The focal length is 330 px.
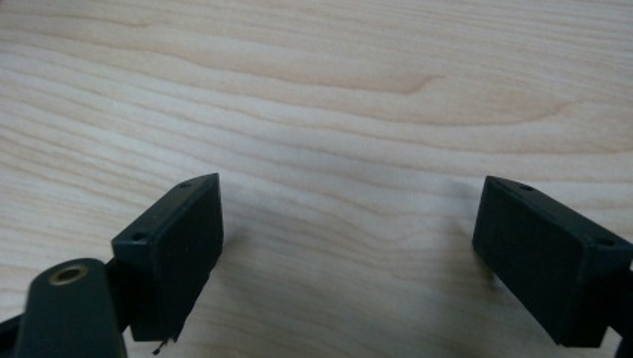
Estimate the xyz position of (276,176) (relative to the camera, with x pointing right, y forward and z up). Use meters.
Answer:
(-0.014, 0.117, 0.001)

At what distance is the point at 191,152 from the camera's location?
0.122 m

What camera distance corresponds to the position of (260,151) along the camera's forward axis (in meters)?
0.122

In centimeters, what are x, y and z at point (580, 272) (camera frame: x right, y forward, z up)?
(5.0, 6.1, -1.8)

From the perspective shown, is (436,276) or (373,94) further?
(373,94)

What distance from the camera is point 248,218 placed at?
111mm

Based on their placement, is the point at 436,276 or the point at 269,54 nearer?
the point at 436,276

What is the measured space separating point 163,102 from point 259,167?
0.052m

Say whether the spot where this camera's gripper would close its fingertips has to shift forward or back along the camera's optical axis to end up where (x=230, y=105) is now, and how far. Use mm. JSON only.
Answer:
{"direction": "forward", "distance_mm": 19}

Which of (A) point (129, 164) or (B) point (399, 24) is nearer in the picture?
(A) point (129, 164)

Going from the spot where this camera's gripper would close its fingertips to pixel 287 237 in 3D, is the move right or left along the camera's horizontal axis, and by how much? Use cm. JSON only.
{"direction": "left", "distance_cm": 1.8}

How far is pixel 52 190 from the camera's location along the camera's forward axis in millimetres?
116

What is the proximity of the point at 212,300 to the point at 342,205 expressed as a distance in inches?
2.02

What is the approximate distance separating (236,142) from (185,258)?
0.061 m

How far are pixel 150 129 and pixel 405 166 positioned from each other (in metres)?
0.099

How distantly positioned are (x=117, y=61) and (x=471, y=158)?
15.4cm

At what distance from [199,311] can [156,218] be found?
0.044 metres

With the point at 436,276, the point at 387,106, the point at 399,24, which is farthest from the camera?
the point at 399,24

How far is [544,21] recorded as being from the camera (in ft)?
0.502

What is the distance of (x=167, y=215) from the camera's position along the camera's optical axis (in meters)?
0.068

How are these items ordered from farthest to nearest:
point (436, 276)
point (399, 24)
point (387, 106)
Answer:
point (399, 24), point (387, 106), point (436, 276)

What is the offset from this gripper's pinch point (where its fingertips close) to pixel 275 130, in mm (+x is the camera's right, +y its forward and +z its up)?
(-25, 14, 25)

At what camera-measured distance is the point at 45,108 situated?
0.433 ft

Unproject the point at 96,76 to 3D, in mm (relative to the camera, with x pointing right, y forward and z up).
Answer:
(-95, 139, 44)

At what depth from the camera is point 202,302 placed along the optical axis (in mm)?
99

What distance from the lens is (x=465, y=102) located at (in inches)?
5.20

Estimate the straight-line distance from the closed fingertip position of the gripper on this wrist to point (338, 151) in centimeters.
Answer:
1.9
